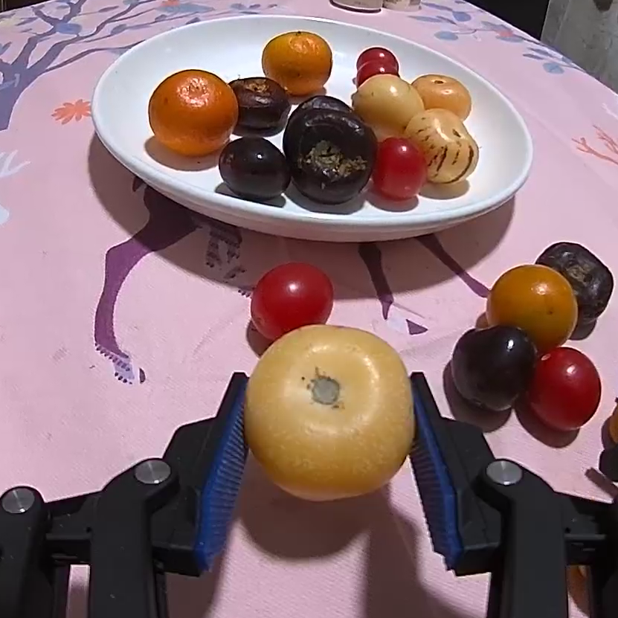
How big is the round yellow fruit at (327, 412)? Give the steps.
Real span ≈ 3.8 cm
Opposite edges: (245, 412), (413, 412)
Span in pixels = 413 - 245 = 168 px
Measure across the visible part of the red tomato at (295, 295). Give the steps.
Real span ≈ 3.0 cm
Opposite edges: (250, 312), (331, 283)
Span in pixels = √((331 - 250)² + (312 - 283)²) = 86 px
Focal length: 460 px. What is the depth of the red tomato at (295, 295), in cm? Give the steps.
Depth = focal length × real span / span in pixels = 460 × 3.0 / 86 = 16.0 cm
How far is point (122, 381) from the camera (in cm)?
14.7
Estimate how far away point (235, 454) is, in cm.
9.5
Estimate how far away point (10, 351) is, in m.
0.143
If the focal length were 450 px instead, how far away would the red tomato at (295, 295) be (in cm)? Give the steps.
Depth = focal length × real span / span in pixels = 450 × 3.0 / 86 = 15.7 cm
